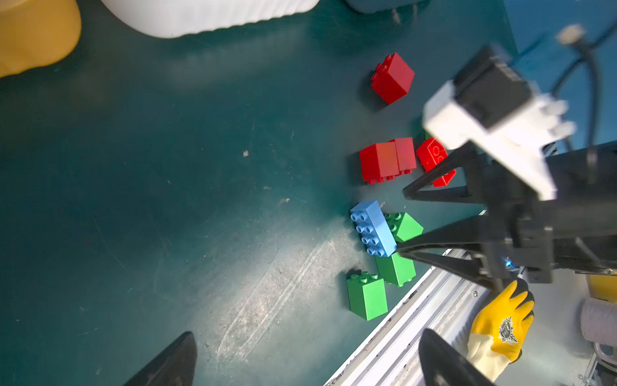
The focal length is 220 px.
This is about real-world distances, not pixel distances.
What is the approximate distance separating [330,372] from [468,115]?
27.7 cm

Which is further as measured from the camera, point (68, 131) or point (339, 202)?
point (339, 202)

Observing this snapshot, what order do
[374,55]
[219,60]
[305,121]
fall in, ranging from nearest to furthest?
[219,60] → [305,121] → [374,55]

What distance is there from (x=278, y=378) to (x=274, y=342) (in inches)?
1.47

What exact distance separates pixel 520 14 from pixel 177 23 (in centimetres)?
65.1

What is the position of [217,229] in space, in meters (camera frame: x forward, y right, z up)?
(0.212, -0.088, -0.034)

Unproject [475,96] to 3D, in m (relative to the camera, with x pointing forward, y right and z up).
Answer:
(0.133, 0.096, 0.051)

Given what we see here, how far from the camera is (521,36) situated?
497 millimetres

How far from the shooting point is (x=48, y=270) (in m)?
0.159

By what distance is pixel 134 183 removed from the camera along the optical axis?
0.188 meters

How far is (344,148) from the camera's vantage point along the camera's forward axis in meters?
0.284

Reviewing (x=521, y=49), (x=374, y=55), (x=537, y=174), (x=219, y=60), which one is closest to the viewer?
(x=537, y=174)

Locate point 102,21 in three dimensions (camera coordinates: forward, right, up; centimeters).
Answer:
(19.0, -16.8, 12.9)

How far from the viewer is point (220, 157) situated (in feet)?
0.719

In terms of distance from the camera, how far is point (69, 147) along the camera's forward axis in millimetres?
172

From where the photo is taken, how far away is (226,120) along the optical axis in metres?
0.225

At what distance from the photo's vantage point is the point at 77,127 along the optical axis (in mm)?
175

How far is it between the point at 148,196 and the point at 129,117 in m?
0.063

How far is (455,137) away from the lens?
0.144m

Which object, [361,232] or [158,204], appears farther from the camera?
[361,232]

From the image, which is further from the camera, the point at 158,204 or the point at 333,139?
the point at 333,139

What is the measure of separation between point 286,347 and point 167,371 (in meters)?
0.194

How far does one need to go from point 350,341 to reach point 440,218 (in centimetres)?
22.6
